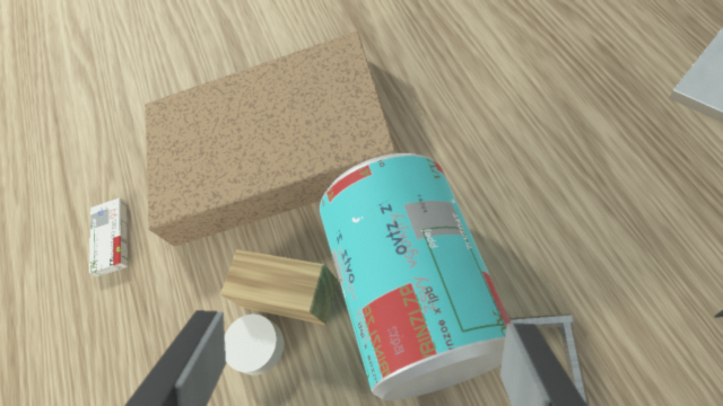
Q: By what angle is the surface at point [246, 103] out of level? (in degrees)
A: 0°
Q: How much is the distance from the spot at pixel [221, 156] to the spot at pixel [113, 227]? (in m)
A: 0.099 meters
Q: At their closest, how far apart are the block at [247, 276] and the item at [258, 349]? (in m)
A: 0.004 meters
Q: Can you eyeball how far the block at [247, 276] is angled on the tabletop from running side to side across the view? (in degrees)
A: 14°
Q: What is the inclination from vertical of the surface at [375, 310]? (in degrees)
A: 56°
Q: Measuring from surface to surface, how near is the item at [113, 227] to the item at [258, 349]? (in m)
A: 0.101 meters
